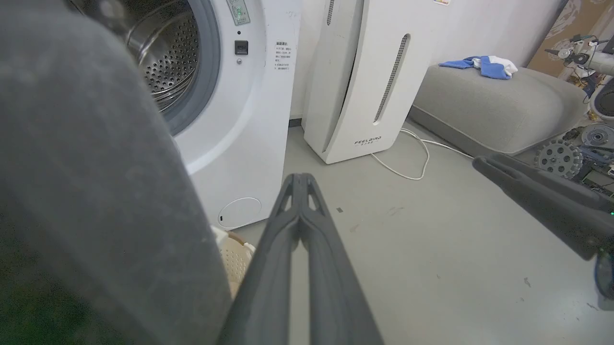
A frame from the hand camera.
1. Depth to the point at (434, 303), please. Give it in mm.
Approx. 568 millimetres
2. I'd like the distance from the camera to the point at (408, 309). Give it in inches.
Approx. 21.7 inches
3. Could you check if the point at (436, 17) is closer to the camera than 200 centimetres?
Yes
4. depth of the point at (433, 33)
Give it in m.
Approx. 0.698 metres
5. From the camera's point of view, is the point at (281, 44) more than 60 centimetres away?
No
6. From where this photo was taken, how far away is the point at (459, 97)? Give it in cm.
Approx. 110.6 centimetres
